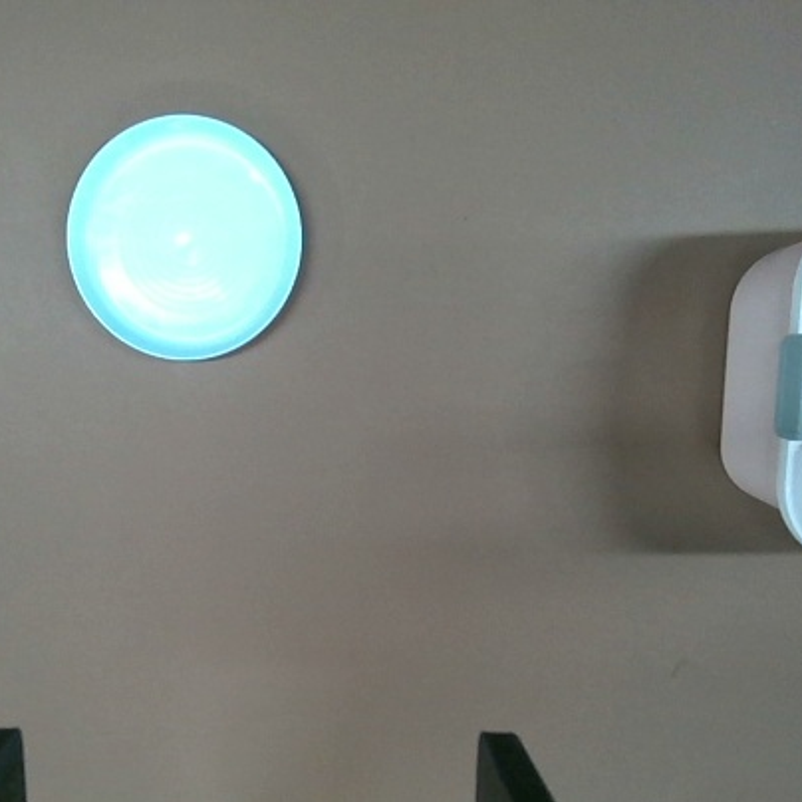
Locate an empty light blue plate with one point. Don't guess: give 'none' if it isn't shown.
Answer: <183, 239>
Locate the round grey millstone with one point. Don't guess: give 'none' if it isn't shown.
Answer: none
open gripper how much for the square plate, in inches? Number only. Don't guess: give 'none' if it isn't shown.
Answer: none
